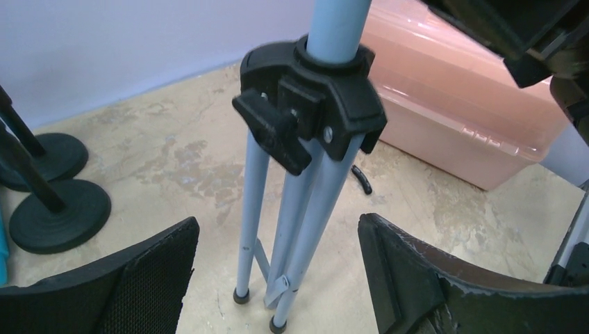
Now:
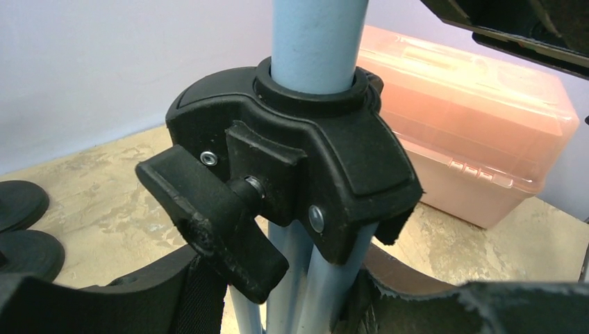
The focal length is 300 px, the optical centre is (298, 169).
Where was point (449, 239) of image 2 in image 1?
[453, 199]
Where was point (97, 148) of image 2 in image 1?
[123, 102]
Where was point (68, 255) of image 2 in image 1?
[113, 202]
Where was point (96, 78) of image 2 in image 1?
[120, 32]
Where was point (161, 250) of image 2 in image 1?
[194, 200]
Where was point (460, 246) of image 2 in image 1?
[462, 206]
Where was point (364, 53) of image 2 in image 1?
[386, 17]
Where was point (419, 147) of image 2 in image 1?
[434, 113]
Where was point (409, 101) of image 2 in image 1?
[429, 68]
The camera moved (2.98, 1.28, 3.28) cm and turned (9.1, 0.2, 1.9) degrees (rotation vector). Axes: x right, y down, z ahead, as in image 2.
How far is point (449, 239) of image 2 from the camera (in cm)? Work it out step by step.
Match in image 1: (453, 199)
Lens distortion: small
Without the rotation = (453, 199) rotated by (-9.1, -0.2, -1.9) degrees = (458, 243)
Disparity in x = 458 - 449 = 9 px, too small to triangulate
Depth by eye: about 46.3 cm
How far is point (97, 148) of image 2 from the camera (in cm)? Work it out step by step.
Match in image 1: (123, 102)
Lens distortion: small
Without the rotation = (123, 102) rotated by (-9.1, -0.2, -1.9) degrees = (124, 156)
Disparity in x = 124 - 97 = 27 px
Pixels from centre = 124 - 298 = -174 px
Depth = (focal length * move right - pixels from centre * move ahead) / disparity = (300 * 2.98 - (-174) * 3.28) / 27 = (894 - (-570.72)) / 27 = 1464.72 / 27 = 54.2 cm
